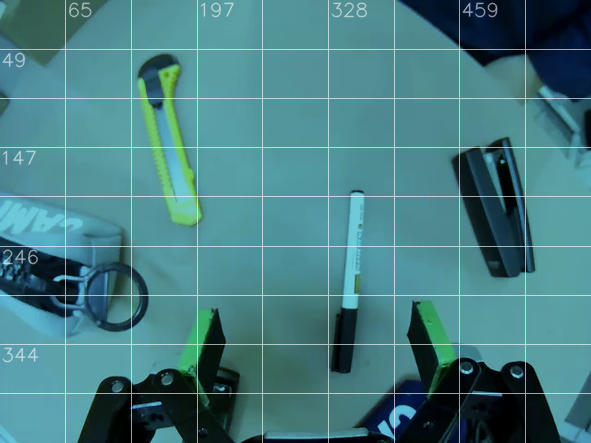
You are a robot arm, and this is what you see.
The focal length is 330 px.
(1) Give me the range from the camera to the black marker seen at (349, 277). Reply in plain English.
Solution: The distance from the camera to the black marker seen at (349, 277) is 24.4 centimetres.
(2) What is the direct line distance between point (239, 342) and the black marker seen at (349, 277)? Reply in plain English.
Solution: A string stretched from point (239, 342) to the black marker seen at (349, 277) would measure 9.5 centimetres.
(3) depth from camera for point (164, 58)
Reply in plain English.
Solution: From the viewpoint of this photo, point (164, 58) is 24.1 centimetres away.
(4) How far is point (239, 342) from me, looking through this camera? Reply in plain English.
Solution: Along the camera's viewing axis, point (239, 342) is 23.7 centimetres out.
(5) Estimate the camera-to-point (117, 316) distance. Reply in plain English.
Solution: Seen from the camera, point (117, 316) lies at a depth of 22.7 centimetres.
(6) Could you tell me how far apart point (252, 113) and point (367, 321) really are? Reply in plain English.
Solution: Taking depth into account, point (252, 113) and point (367, 321) are 18.6 centimetres apart.
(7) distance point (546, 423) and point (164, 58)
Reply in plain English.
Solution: The distance from point (546, 423) to point (164, 58) is 31.7 centimetres.
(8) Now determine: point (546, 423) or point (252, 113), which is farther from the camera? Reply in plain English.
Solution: Checking point (546, 423) against point (252, 113), the farther from the camera turns out to be point (252, 113).
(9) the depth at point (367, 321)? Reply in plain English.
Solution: The estimated depth of point (367, 321) from the camera is 24.9 centimetres.
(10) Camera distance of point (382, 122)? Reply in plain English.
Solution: From the viewpoint of this photo, point (382, 122) is 26.6 centimetres away.
